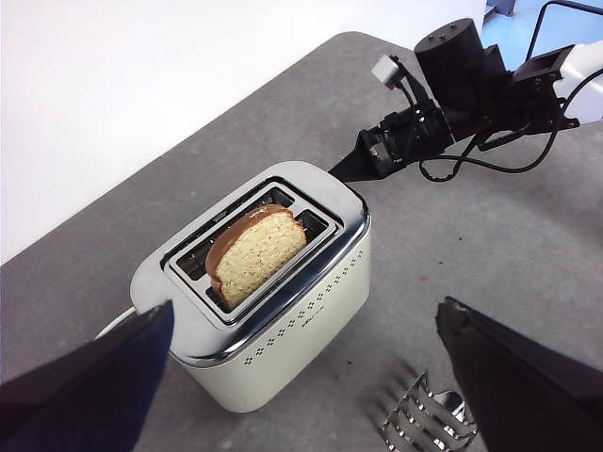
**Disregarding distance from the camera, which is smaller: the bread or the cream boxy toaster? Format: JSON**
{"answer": "bread"}

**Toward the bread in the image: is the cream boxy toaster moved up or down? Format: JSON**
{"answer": "up"}

